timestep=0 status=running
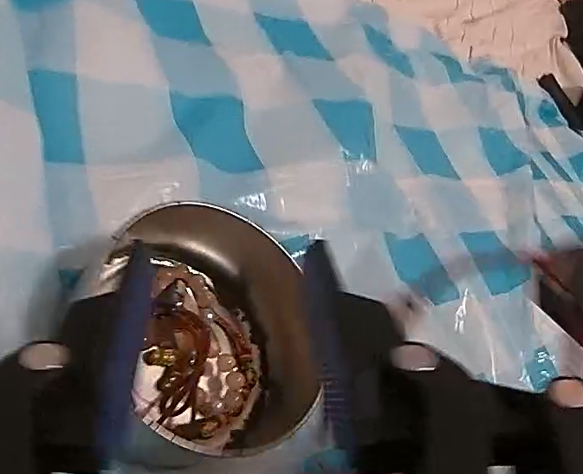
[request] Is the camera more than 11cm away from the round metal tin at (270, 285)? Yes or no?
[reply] yes
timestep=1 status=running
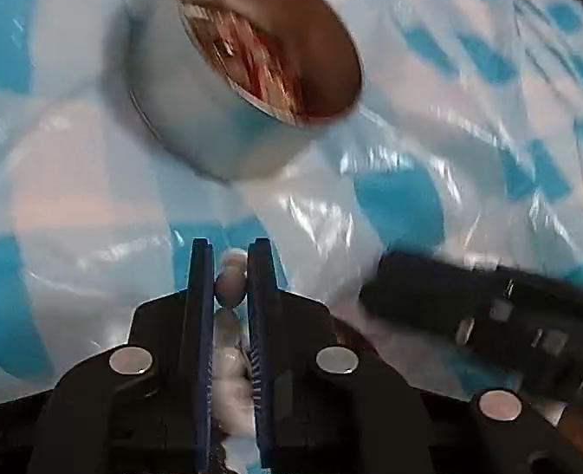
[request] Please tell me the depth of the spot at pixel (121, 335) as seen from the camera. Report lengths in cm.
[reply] 17.3cm
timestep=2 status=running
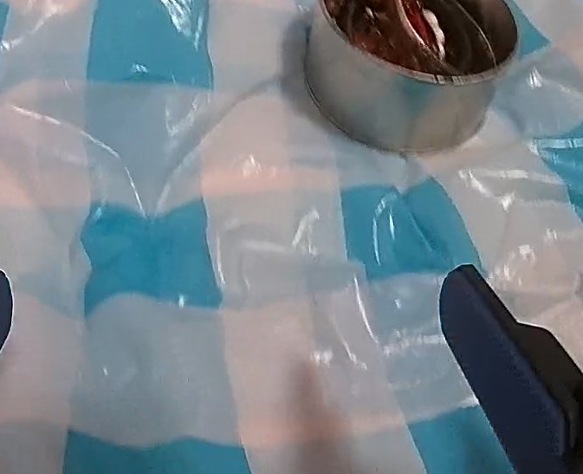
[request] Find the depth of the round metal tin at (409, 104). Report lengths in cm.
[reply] 21.2cm
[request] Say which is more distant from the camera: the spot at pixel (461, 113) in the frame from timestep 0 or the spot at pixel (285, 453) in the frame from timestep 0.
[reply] the spot at pixel (461, 113) in the frame from timestep 0
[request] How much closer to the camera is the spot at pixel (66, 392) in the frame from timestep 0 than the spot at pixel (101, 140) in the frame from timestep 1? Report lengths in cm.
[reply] 12.0cm
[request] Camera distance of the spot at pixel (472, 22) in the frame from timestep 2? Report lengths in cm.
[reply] 24.7cm
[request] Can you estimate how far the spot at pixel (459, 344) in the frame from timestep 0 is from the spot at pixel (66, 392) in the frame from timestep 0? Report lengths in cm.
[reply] 26.0cm
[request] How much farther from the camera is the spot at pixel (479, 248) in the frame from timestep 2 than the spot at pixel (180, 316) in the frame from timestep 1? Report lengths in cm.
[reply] 11.3cm
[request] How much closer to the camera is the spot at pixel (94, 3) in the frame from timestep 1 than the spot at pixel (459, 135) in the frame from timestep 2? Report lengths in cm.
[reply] 3.4cm
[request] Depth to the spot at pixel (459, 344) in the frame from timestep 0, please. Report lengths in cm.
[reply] 29.8cm
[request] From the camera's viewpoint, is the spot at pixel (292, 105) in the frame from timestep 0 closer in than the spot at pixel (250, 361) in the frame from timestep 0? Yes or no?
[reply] no
